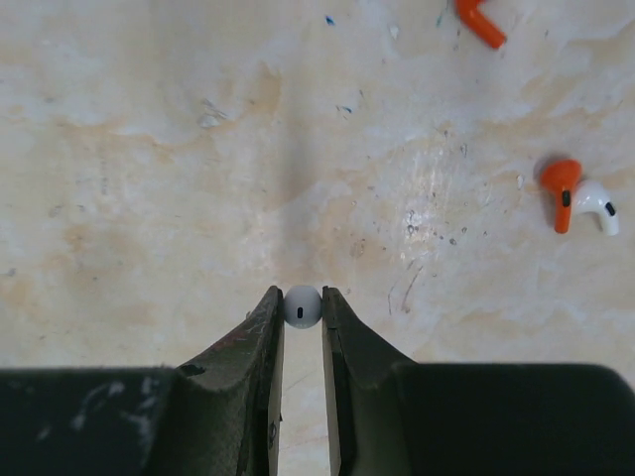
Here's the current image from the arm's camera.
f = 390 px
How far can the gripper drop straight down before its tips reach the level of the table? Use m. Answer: approx. 0.038 metres
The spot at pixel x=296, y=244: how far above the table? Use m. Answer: approx. 0.000 metres
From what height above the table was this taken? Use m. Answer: approx. 0.173 metres
